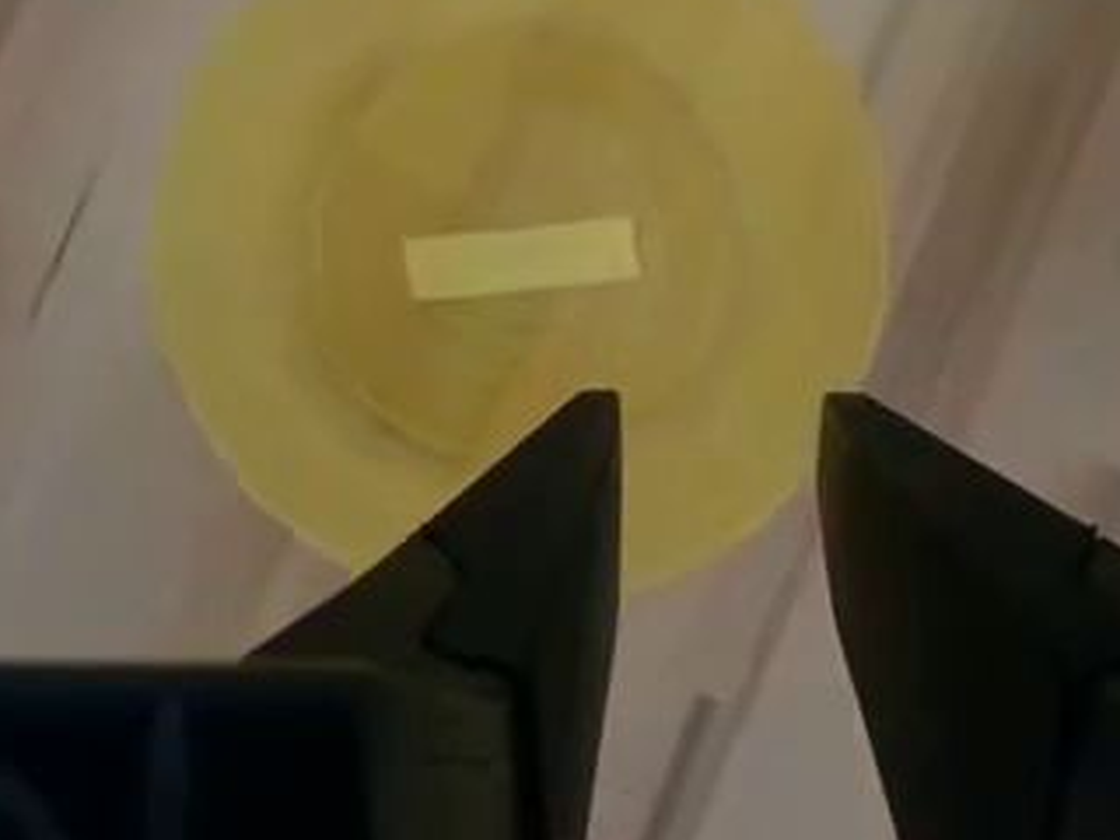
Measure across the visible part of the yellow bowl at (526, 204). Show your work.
True size ≈ 11.7 cm
Edges: (154, 202), (887, 250)
Size in pixels = sqrt((887 - 154)^2 + (250 - 202)^2) = 735 px
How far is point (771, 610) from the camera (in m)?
0.224
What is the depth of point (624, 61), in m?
0.224
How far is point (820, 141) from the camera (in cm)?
20.4
